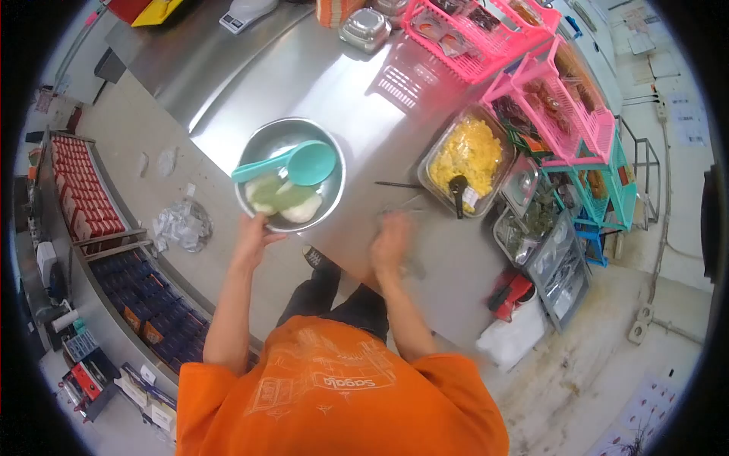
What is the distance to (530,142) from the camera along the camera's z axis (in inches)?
20.41

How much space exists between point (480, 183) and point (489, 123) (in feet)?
0.612

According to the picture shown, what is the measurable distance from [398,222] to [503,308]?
18.43 inches

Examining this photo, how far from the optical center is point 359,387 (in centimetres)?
26.0

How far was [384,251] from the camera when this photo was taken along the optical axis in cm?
53.5

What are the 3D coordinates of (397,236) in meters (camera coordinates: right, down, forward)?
(0.070, 0.026, 0.539)

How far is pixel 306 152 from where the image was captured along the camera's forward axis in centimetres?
39.3

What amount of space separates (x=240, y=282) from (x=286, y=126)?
1.031 ft

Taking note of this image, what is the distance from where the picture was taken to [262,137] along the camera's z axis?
15.76 inches

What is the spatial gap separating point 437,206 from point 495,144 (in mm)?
256

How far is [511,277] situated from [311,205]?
675 millimetres

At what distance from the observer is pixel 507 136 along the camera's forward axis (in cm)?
54.6

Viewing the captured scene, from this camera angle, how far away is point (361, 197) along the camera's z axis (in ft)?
4.964

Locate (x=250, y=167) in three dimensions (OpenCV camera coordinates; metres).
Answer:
(-0.218, -0.108, 0.385)

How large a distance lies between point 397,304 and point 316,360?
0.738 feet

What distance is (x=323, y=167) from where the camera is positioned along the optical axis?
440 millimetres

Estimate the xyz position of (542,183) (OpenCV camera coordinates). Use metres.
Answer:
(0.558, -0.135, 0.579)

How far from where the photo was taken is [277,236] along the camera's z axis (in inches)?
16.29
